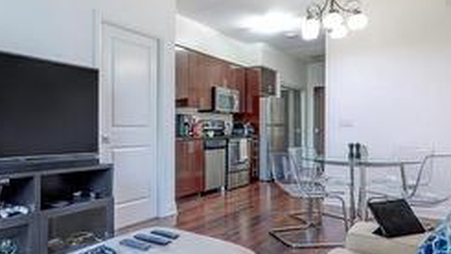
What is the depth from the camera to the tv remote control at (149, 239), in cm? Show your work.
Edges: (134, 234), (169, 244)
True span across the line of sight ≈ 17.4 cm
Span in pixels = √((169 - 134)² + (244 - 234)²) = 36 px
Focal length ≈ 360 px
Depth = focal length × true span / span in pixels = 360 × 17.4 / 36 = 174.0 cm
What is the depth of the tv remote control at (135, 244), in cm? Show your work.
Edges: (121, 240), (150, 248)
True span across the line of sight ≈ 14.2 cm
Span in pixels = √((150 - 121)² + (248 - 240)²) = 30 px
Depth = focal length × true span / span in pixels = 360 × 14.2 / 30 = 170.4 cm
